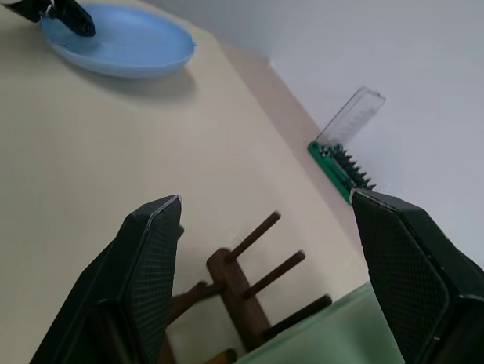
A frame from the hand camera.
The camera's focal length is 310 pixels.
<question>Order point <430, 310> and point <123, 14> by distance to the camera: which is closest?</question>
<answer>point <430, 310></answer>
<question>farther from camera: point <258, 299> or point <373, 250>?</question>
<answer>point <258, 299></answer>
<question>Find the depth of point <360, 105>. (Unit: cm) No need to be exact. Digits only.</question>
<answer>67</answer>
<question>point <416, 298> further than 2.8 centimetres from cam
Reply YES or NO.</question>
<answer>YES</answer>
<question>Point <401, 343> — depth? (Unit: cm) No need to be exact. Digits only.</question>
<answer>7</answer>
